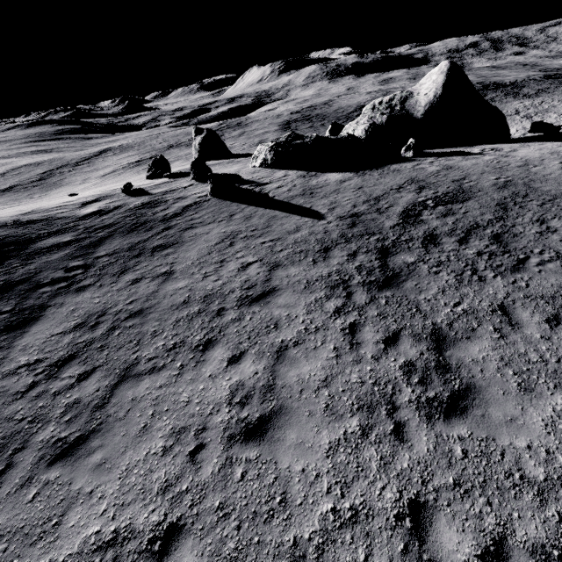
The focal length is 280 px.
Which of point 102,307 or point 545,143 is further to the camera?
point 545,143

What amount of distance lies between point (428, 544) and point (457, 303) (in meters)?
5.81

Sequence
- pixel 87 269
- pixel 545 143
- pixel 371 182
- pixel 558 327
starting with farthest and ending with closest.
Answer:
pixel 545 143
pixel 371 182
pixel 87 269
pixel 558 327

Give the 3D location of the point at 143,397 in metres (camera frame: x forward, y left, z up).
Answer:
(6.91, 3.38, -2.86)

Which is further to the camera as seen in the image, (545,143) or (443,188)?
(545,143)

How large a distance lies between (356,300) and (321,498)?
517cm

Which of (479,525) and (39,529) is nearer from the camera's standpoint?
(479,525)

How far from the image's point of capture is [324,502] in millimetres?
4844

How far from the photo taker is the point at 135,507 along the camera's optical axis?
5.13 meters

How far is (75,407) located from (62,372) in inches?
57.6

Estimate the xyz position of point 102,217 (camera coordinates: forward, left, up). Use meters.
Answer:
(16.11, 10.24, 3.65)

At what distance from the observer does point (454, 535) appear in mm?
4312

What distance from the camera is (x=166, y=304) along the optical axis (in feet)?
31.3

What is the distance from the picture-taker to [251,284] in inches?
389

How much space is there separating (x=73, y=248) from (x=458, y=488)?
16.1 meters

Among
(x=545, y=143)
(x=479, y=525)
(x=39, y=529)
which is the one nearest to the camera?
(x=479, y=525)

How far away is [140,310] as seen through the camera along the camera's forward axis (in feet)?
31.0

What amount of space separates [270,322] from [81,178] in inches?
2273

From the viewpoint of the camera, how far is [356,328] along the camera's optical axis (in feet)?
25.6

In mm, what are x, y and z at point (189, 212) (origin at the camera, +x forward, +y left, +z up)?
(15320, 5003, 3710)

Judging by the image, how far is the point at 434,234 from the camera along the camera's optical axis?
1105 cm

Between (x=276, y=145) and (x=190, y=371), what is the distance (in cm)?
1973

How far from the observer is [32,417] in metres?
6.83
